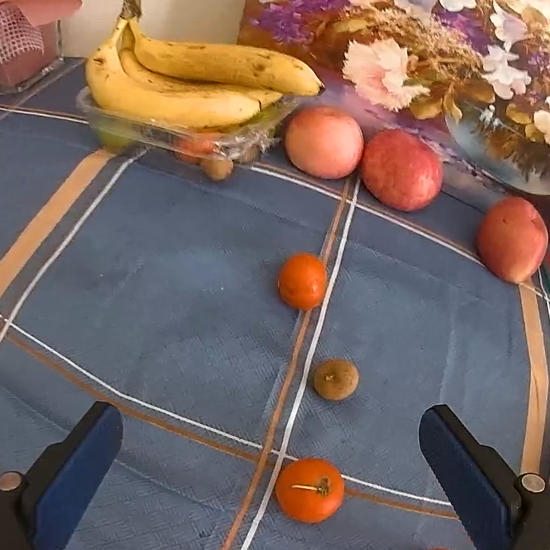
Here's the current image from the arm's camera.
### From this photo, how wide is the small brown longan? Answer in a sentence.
Side to side, the width of the small brown longan is about 3.0 cm.

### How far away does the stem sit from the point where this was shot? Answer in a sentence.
Looking through the camera, the stem is about 16.3 cm away.

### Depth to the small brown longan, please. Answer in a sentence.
The distance from the camera to the small brown longan is 20.4 cm.

